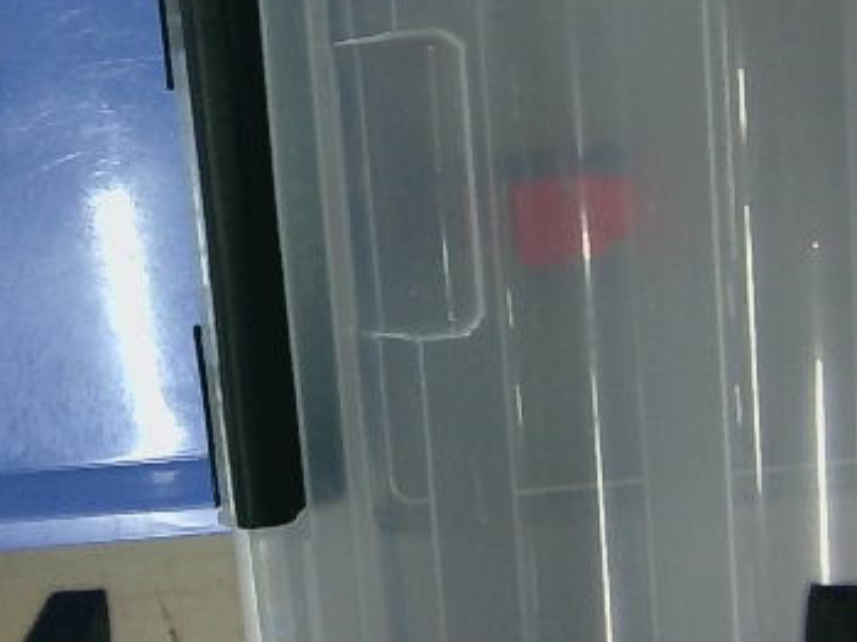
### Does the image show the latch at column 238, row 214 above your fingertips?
yes

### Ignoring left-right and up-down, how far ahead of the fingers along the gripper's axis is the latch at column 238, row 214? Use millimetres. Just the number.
150

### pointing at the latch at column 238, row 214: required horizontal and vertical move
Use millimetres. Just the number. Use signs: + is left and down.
[+50, -36]

